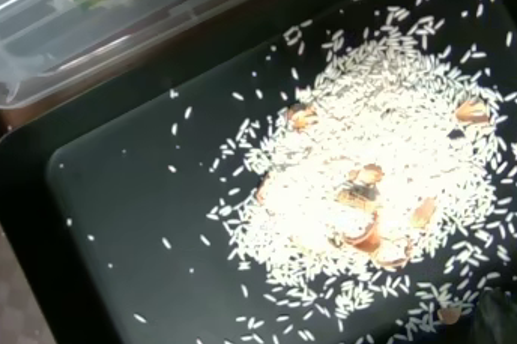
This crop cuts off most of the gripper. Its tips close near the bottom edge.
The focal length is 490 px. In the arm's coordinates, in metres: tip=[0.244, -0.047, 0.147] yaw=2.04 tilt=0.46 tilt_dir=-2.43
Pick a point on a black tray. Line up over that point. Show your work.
Black tray: pixel (65, 172)
Spot straight below the gripper: (262, 227)
Error right in the image ≈ -0.106 m
Error up in the image ≈ 0.027 m
Image right, in the arm's axes = (cos(yaw), sin(yaw)) = (cos(2.04), sin(2.04)) = (-0.452, 0.892)
Image up, in the arm's axes = (-sin(yaw), cos(yaw)) = (-0.892, -0.452)
Move = error right · image right + error up · image up = -0.106 · (-0.452, 0.892) + 0.027 · (-0.892, -0.452) = (0.024, -0.107) m
Goal = tip + move = (0.244, -0.047) + (0.024, -0.107) = (0.268, -0.154) m
Length of the move = √(0.024² + (-0.107)²) = 0.110 m
Lined up before moving (within 0.02 m)? 0.110 ≥ 0.02, so no
